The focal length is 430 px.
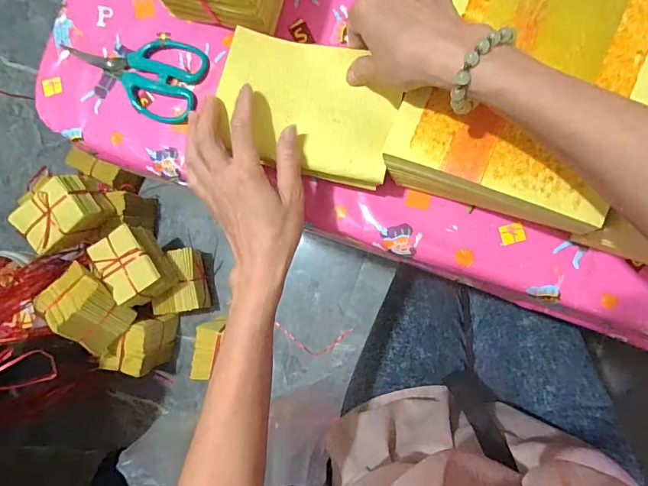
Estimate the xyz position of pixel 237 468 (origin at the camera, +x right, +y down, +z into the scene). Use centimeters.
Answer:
(-6.5, 16.9, 32.3)

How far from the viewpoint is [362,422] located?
50.5cm

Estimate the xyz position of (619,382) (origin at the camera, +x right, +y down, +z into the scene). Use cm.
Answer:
(66.4, 31.3, 96.4)

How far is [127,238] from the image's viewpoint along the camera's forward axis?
100.6 centimetres

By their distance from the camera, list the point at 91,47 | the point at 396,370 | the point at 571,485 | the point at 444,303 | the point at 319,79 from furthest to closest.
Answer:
the point at 444,303
the point at 396,370
the point at 91,47
the point at 319,79
the point at 571,485

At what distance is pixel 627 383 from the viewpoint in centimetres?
94.1

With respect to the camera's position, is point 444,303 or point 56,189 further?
point 56,189

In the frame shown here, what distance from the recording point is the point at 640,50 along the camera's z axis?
30.0 cm

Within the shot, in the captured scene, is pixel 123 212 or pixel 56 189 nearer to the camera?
pixel 56 189

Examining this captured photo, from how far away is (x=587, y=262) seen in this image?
0.380 m

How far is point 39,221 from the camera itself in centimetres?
97.6

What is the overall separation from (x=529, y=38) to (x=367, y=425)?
0.412 meters

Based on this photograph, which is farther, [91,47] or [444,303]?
[444,303]

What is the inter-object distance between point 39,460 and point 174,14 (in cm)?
151.3

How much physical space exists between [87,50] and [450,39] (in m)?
0.390

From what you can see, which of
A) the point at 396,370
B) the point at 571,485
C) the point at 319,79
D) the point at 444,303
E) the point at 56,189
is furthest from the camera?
the point at 56,189

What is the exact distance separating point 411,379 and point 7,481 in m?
1.404

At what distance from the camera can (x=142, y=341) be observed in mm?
1098

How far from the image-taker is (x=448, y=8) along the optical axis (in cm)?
29.0

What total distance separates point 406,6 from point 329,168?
0.135 m

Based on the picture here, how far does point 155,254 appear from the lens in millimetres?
1059

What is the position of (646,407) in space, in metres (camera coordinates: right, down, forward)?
(0.676, 0.346, 0.900)

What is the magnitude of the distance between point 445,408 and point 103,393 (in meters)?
1.070
